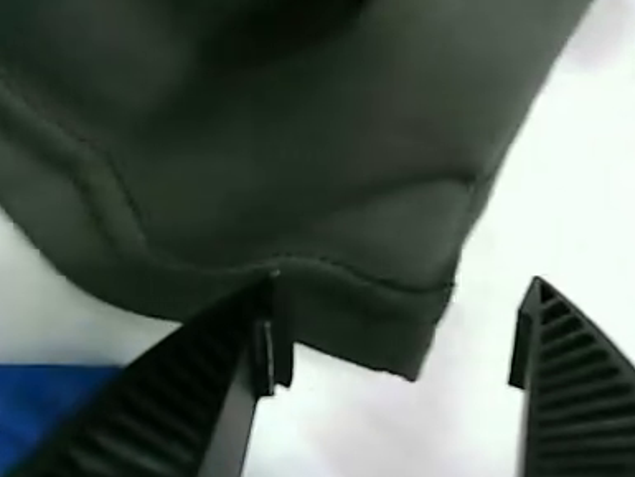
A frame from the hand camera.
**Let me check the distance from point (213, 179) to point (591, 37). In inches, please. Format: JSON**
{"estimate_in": 3}

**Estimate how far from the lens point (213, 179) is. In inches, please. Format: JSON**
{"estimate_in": 5}

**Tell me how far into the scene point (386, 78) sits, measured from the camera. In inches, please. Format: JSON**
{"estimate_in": 5}

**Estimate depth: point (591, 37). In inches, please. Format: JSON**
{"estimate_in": 5}

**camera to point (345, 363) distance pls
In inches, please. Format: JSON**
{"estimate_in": 6}

